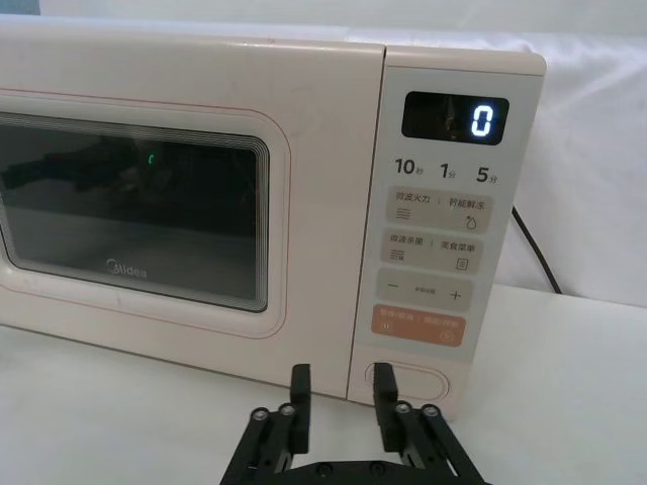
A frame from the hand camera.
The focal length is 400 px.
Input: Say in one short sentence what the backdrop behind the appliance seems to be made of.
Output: It seems to be made of white fabric with a slight sheen.
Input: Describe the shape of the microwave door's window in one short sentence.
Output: The window is a wide rectangle with rounded corners.
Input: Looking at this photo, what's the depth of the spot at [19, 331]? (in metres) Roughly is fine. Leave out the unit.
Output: 0.37
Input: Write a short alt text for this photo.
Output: Gripper in front of a cream Midea microwave
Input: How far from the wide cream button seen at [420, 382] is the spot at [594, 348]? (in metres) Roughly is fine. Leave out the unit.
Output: 0.25
